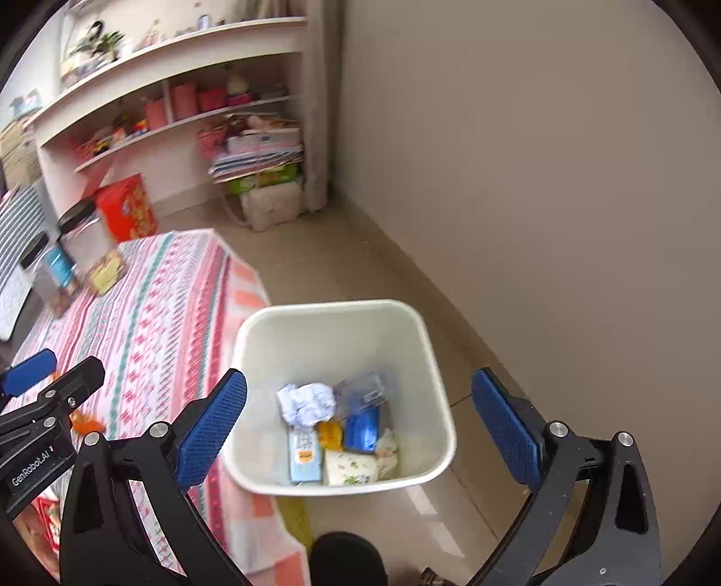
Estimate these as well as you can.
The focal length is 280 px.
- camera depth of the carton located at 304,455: 40.0 cm
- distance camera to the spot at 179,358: 28.0 cm
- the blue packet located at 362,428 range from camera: 43.3 cm
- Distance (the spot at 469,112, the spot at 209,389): 56.8 cm
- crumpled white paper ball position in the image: 307,403
